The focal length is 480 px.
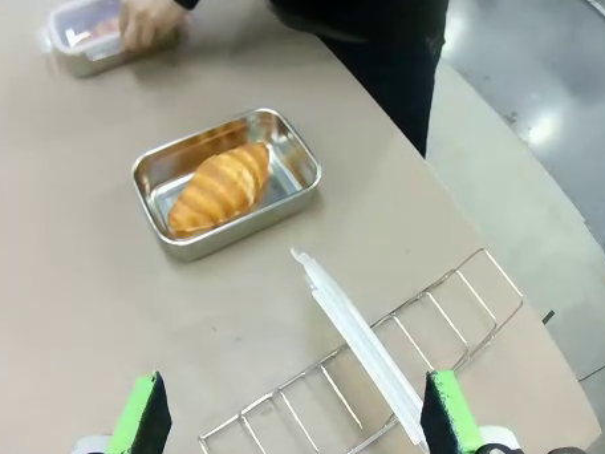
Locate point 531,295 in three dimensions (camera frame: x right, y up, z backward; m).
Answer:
(0.779, -0.226, -1.493)

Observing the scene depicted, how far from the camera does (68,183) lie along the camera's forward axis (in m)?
0.541

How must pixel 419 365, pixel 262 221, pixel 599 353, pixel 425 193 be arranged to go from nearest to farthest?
1. pixel 419 365
2. pixel 262 221
3. pixel 425 193
4. pixel 599 353

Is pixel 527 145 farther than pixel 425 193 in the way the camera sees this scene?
Yes

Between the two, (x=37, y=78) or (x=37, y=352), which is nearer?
(x=37, y=352)

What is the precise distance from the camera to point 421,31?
2.267 feet

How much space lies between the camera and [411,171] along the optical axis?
1.908ft

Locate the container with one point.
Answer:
[289,181]

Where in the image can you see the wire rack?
[368,384]

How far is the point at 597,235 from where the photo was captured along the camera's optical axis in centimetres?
163.3

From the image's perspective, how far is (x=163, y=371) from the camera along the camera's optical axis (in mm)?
443

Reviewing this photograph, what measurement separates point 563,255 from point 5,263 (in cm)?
170.0

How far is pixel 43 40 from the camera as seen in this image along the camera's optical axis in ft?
2.221

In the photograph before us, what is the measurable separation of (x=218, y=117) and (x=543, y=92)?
6.355 ft

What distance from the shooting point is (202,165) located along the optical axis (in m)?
0.515

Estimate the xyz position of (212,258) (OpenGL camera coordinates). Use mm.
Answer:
(-96, -33, -508)

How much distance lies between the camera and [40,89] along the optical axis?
0.620m

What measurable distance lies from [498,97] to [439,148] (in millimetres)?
464

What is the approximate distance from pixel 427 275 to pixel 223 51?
43.2 cm
